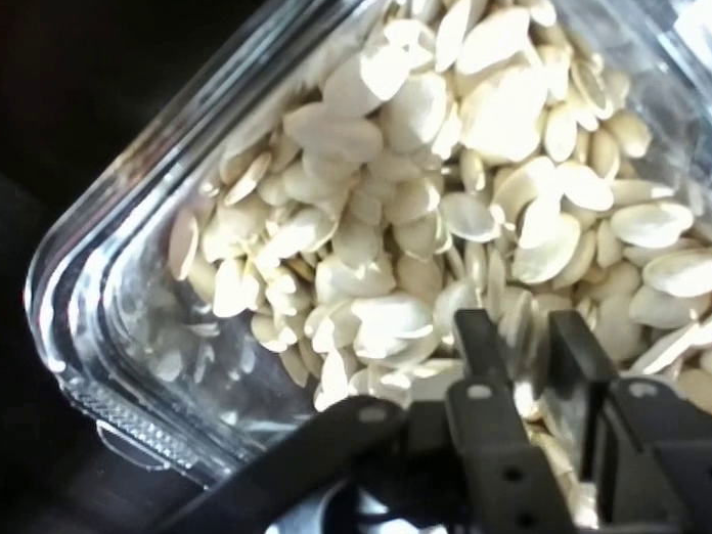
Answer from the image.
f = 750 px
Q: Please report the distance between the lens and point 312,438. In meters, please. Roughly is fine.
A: Maybe 0.11 meters.
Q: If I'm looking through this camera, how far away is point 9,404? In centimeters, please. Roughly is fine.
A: About 24 centimeters.
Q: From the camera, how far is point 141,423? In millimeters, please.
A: About 164 millimeters.
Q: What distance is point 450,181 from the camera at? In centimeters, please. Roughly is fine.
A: Roughly 16 centimeters.
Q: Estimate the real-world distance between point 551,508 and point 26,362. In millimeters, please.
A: Estimated: 186 millimeters.
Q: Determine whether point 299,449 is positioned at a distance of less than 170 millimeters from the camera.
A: Yes
